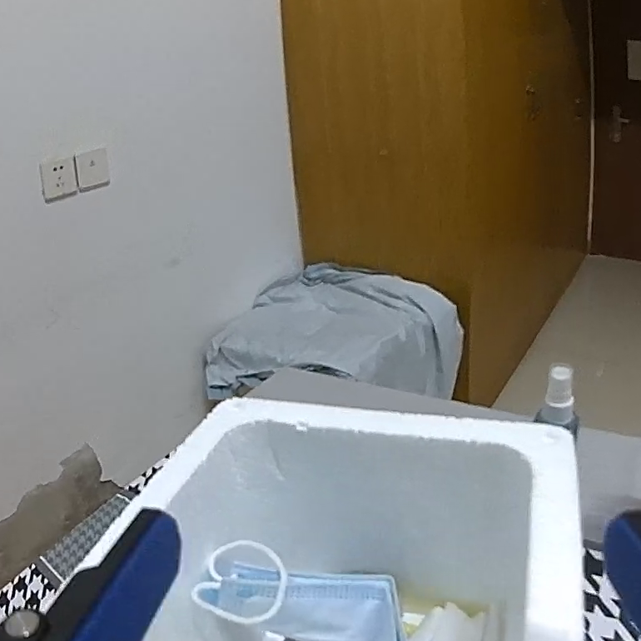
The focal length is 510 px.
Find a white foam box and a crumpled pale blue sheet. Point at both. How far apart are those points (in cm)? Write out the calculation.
White foam box: at (546, 633), depth ≈ 13.3 cm
Crumpled pale blue sheet: at (340, 332), depth ≈ 129.6 cm
Offset in the image plane ≈ 24.2 cm
Depth offset = 129.6 - 13.3 = 116.3 cm
Distance = √(offset in the image plane² + depth offset²) = √(24.2² + 116.3²) = 118.8 cm
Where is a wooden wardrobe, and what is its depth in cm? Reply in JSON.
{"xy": [430, 91], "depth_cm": 122.0}
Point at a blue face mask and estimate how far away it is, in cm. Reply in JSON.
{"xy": [305, 605], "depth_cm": 23.2}
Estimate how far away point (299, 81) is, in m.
1.382
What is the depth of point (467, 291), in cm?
145.6
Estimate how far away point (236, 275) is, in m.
1.423
